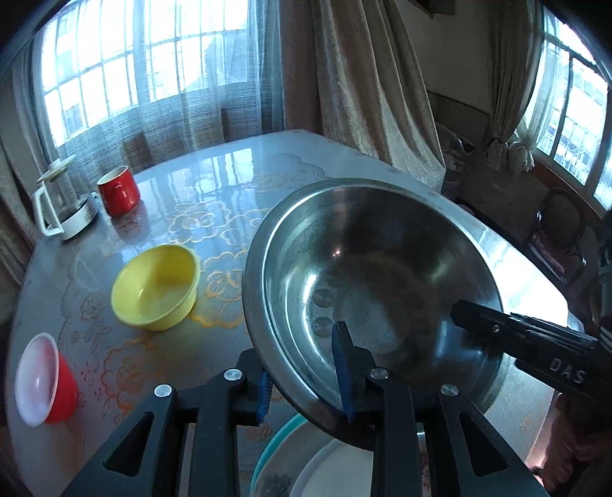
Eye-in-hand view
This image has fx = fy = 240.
distance from camera to the spot at (324, 338) = 6.0 inches
the spot at (360, 211) distance to camera = 6.6 inches
direct distance the spot at (360, 211)–the spot at (324, 338) = 3.7 inches
the spot at (466, 317) to the spot at (191, 163) dist = 26.5 inches
the spot at (191, 163) vs the spot at (458, 312) closest = the spot at (458, 312)
the spot at (321, 314) distance from lens = 6.4 inches
